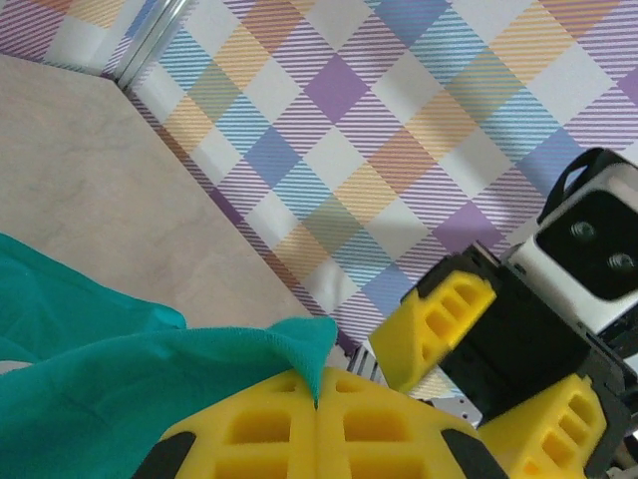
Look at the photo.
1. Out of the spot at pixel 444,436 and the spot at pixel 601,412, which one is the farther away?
the spot at pixel 601,412
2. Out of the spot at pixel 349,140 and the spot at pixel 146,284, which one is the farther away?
the spot at pixel 349,140
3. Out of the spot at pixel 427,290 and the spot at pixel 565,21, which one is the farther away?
the spot at pixel 565,21
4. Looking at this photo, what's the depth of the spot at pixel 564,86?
60.1 cm
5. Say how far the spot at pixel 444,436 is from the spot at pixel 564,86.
70.9 cm
